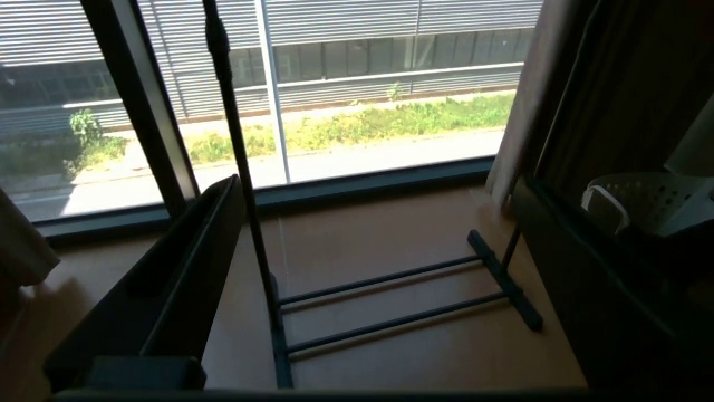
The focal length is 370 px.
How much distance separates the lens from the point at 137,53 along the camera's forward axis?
1064mm

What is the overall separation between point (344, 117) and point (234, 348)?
36.50 inches

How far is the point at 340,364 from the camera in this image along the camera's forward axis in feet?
3.39

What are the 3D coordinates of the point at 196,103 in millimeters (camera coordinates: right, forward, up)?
(-560, 1298, 353)

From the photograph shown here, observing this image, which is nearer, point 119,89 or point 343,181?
point 119,89

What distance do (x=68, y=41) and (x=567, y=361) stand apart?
1.71 metres

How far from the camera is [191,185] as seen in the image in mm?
1482

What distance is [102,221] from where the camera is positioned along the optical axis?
145.9cm

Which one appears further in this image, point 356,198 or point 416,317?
point 356,198

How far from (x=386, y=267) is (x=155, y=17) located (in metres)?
1.10

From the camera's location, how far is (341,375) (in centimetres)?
100.9

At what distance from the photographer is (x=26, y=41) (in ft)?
3.36

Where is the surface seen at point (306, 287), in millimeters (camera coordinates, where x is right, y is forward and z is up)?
(-160, 1229, -287)

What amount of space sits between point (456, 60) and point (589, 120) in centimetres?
52.1

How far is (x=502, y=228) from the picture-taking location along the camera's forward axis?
4.753 feet

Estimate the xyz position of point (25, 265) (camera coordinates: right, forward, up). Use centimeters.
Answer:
(-109.9, 120.9, -21.1)

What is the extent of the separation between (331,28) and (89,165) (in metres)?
1.00

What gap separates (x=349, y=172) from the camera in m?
1.65

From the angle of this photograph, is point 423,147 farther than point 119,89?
Yes

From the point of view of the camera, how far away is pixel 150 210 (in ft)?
4.94

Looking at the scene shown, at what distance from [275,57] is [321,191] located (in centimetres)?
55.8
